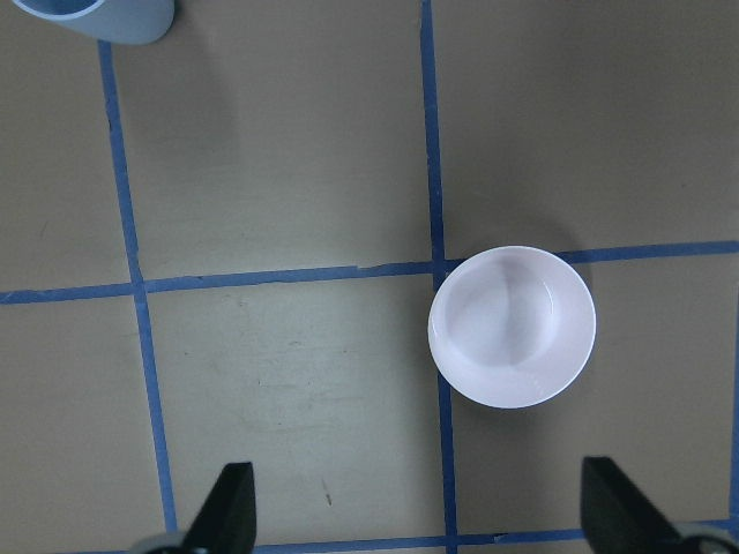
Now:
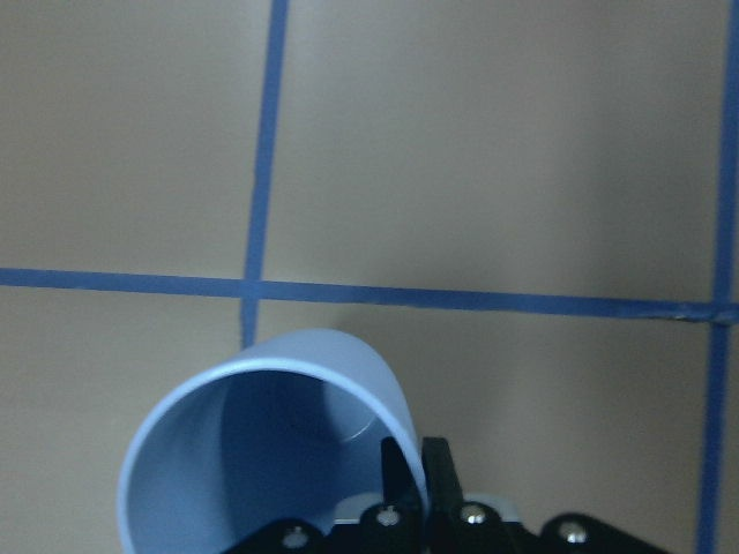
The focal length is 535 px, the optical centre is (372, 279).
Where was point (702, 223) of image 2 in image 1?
out of view
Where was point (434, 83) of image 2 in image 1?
out of view
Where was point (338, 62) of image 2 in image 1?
out of view
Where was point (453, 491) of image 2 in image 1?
on the gripper
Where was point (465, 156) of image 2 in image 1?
out of view
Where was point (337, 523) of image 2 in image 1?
on the gripper
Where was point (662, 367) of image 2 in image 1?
out of view
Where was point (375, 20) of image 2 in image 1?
out of view
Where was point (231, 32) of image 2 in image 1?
out of view
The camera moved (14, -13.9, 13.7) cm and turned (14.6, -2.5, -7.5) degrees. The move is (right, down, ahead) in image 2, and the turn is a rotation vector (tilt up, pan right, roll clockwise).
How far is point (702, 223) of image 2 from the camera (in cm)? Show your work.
In image 1: out of view, so can't triangulate
Depth ≈ 27.6 cm
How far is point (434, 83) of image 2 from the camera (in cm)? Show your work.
In image 1: out of view, so can't triangulate
Depth ≈ 29.1 cm
